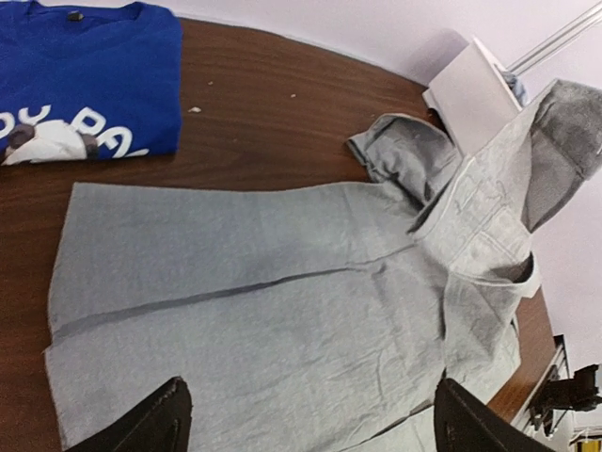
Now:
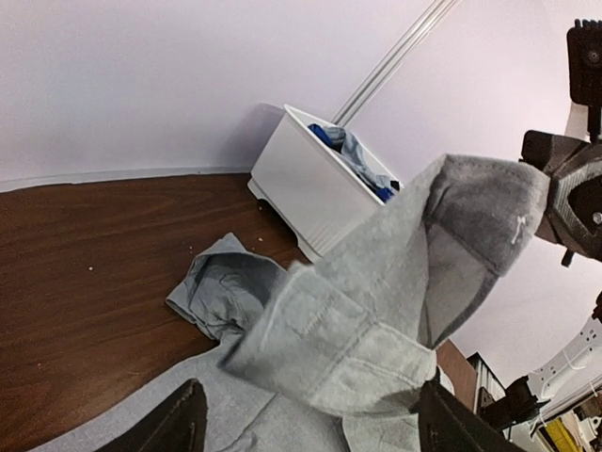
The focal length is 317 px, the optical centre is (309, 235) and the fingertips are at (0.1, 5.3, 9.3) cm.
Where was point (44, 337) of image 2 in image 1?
[244, 124]
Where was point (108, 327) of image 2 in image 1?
[298, 137]
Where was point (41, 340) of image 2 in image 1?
[241, 125]
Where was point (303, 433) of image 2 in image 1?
[418, 285]
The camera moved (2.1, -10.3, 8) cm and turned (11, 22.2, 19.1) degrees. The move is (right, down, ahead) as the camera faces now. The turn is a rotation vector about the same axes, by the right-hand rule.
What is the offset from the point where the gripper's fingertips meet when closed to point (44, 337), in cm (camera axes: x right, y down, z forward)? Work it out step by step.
Same point in image 1: (244, 124)
Lens distortion: too large to triangulate
Estimated depth ≈ 20.5 cm
Right of the camera ≈ -23.7 cm
Down from the camera ≈ 9.1 cm
Offset = (right, down, depth) − fingertips = (-23.7, 9.1, 20.5) − (0.1, 5.3, 9.3) = (-23.8, 3.8, 11.2) cm
Between the fingers? no
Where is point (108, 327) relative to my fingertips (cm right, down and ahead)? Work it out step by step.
Same point in image 1: (298, 137)
Lens distortion: too large to triangulate
Estimated depth ≈ 25.7 cm
Right of the camera ≈ -19.5 cm
Down from the camera ≈ 8.9 cm
Offset = (right, down, depth) − fingertips = (-19.5, 8.9, 25.7) − (0.1, 5.3, 9.3) = (-19.6, 3.6, 16.4) cm
Between the fingers? no
